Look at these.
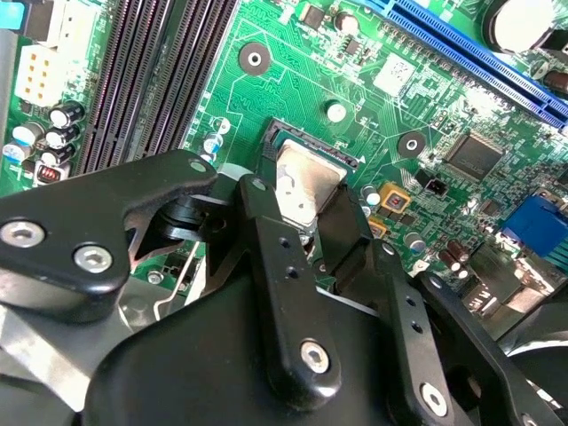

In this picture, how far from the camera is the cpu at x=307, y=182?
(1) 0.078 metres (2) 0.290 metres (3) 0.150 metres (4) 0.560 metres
(3)
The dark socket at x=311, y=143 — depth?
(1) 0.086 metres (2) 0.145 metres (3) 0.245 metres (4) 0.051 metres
(2)
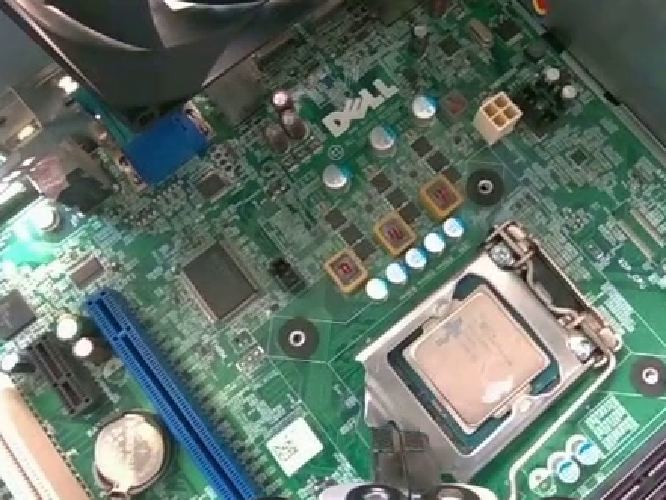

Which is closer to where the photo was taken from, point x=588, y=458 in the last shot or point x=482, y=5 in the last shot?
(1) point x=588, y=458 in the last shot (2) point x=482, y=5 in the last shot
(1)
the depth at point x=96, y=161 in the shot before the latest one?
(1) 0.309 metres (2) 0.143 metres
(2)
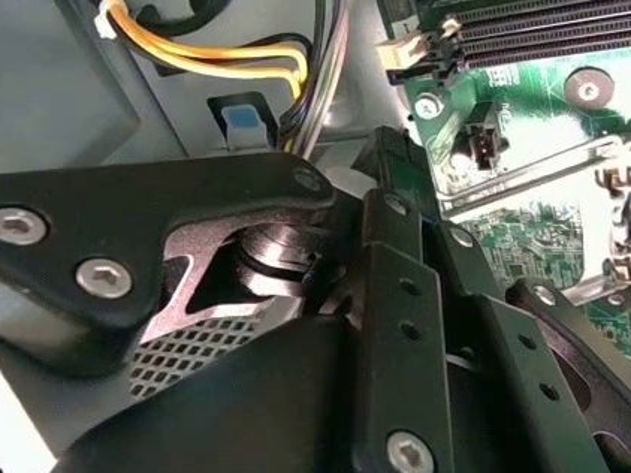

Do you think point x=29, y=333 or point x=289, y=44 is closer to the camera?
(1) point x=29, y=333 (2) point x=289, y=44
(1)
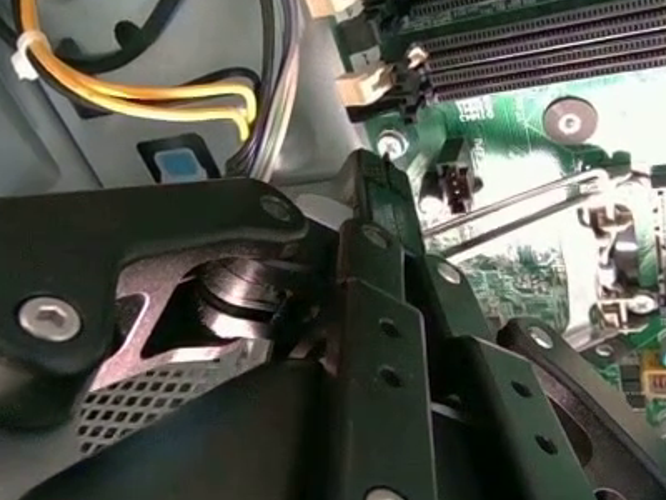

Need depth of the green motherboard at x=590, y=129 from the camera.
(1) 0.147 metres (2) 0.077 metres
(1)
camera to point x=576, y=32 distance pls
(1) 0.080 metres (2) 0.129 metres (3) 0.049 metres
(2)
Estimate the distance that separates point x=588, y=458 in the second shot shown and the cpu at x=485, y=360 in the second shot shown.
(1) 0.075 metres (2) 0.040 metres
(2)
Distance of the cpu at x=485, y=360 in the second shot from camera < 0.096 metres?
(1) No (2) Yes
(1)
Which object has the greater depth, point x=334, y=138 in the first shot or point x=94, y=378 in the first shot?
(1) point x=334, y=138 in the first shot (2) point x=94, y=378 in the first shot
(1)
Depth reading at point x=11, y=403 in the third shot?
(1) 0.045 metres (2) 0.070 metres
(2)
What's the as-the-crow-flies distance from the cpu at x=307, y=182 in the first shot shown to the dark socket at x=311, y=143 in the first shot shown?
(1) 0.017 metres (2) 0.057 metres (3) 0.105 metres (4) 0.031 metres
(1)
